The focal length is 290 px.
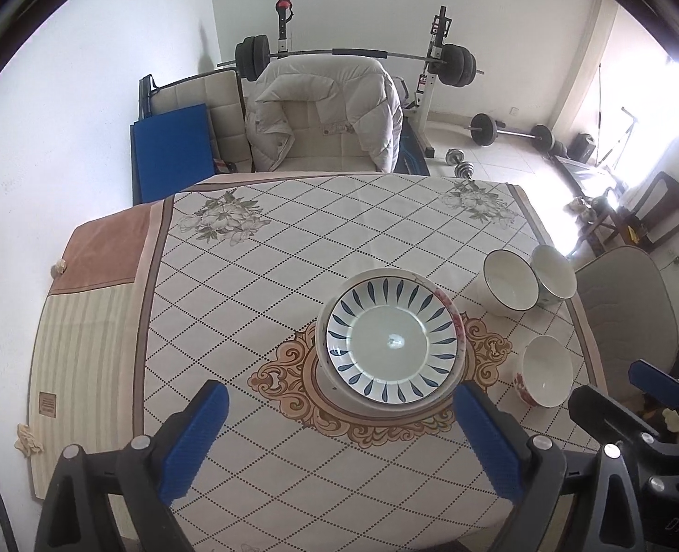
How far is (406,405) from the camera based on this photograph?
319 mm

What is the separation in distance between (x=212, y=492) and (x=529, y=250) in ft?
2.373

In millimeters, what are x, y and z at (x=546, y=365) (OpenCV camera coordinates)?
(346, 140, 365)

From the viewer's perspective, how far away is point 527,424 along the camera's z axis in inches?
13.19

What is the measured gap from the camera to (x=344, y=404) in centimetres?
35.8

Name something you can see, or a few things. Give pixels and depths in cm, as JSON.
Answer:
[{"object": "white puffy jacket", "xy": [324, 114], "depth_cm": 94.6}]

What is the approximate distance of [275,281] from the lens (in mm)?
453

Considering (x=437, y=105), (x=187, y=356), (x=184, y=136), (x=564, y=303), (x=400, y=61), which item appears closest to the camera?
(x=187, y=356)

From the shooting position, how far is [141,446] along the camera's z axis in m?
0.060

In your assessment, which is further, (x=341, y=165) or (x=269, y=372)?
(x=341, y=165)

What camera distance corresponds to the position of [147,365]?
369mm

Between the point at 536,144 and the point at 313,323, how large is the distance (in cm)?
299.9

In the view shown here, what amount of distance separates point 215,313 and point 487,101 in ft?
8.973

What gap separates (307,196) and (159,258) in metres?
0.319

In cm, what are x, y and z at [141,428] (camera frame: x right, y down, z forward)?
(-30.8, 22.8, 31.4)

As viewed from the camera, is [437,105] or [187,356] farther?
[437,105]

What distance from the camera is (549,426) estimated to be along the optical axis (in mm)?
329

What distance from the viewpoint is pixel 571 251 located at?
149.9 cm
